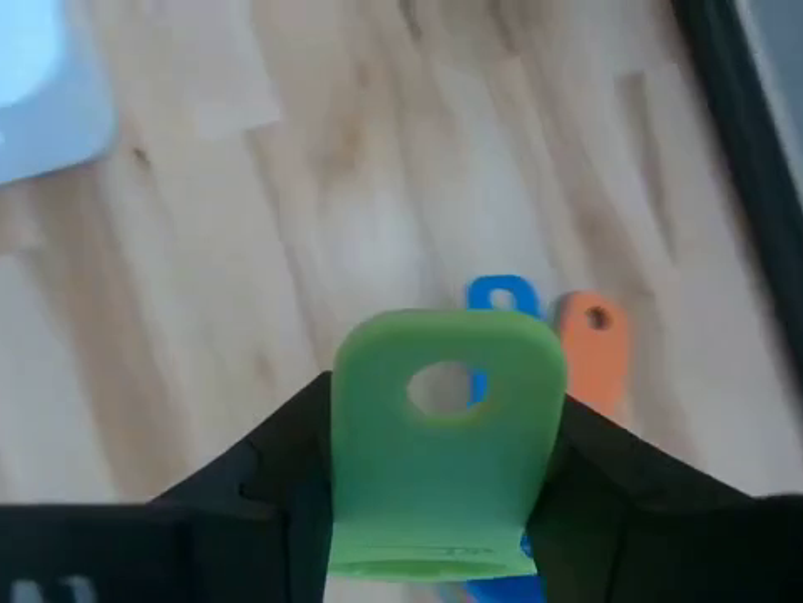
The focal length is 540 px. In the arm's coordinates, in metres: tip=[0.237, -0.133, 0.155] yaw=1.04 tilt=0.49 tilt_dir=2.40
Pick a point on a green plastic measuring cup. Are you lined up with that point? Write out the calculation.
Green plastic measuring cup: at (447, 439)
Where the gripper would land: (416, 396)
Error right in the image ≈ -0.001 m
Error up in the image ≈ -0.004 m
Image right, in the arm's axes = (cos(yaw), sin(yaw)) = (cos(1.04), sin(1.04)) = (0.506, 0.862)
Image up, in the arm's axes = (-sin(yaw), cos(yaw)) = (-0.862, 0.506)
Move = error right * image right + error up * image up = -0.001 * (0.506, 0.862) + (-0.004) * (-0.862, 0.506) = (0.003, -0.003) m
New position = tip + move = (0.237, -0.133) + (0.003, -0.003) = (0.240, -0.136) m
Length of the move = sqrt(0.003^2 + (-0.003)^2) = 0.004 m
Lined up (within 0.02 m)? 0.004 < 0.02, so yes
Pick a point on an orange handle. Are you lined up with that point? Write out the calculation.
Orange handle: at (593, 340)
Where the gripper would land: (416, 396)
Error right in the image ≈ 0.093 m
Error up in the image ≈ 0.017 m
Image right, in the arm's axes = (cos(yaw), sin(yaw)) = (cos(1.04), sin(1.04)) = (0.506, 0.862)
Image up, in the arm's axes = (-sin(yaw), cos(yaw)) = (-0.862, 0.506)
Move = error right * image right + error up * image up = 0.093 * (0.506, 0.862) + 0.017 * (-0.862, 0.506) = (0.032, 0.089) m
New position = tip + move = (0.237, -0.133) + (0.032, 0.089) = (0.269, -0.044) m
Length of the move = sqrt(0.032^2 + 0.089^2) = 0.095 m
Lined up (within 0.02 m)? 0.095 >= 0.02, so no
